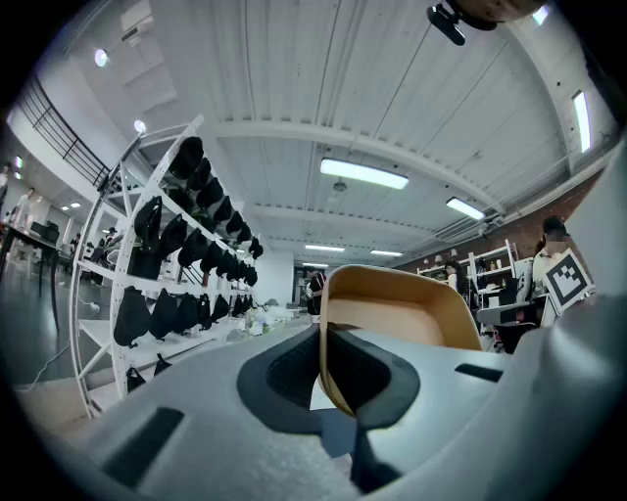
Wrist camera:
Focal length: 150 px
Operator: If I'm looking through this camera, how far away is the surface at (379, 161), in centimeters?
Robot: I'd estimate 184 centimeters.
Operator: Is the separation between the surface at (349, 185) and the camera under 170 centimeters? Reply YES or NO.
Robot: NO.
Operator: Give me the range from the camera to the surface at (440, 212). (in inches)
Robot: It's about 111 inches away.
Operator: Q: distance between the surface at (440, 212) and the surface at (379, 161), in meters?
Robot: They're about 2.22 meters apart.
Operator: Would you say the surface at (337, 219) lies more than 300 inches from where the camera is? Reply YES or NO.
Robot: NO.
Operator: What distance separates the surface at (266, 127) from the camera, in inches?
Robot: Around 52 inches.
